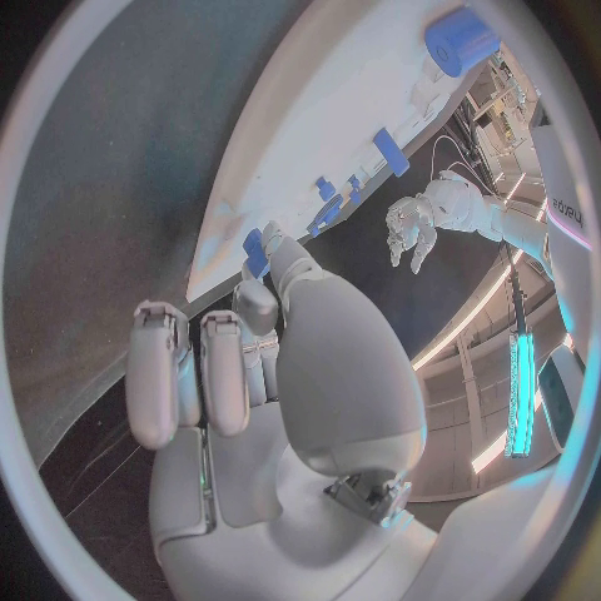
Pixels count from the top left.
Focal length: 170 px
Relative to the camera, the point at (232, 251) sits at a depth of 6.0 inches.
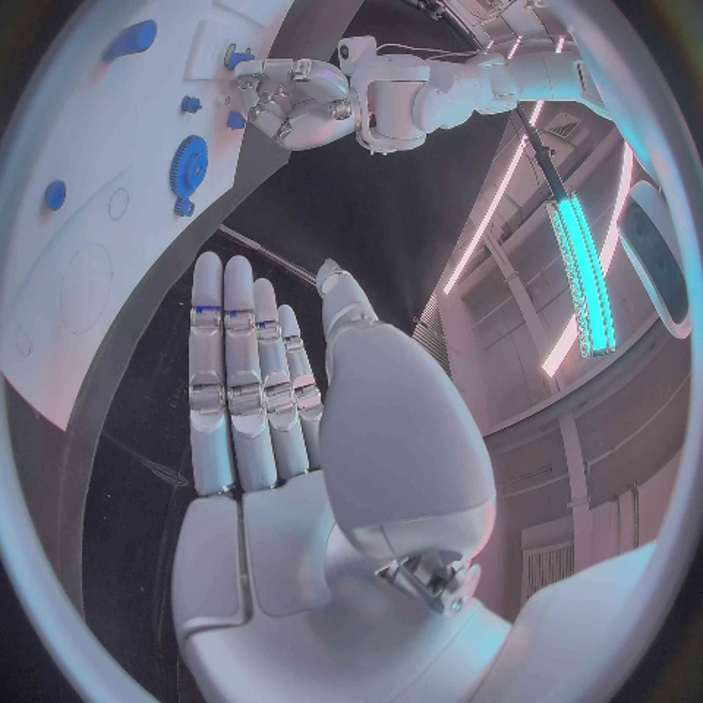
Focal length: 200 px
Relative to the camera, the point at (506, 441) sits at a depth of 58.2 inches.
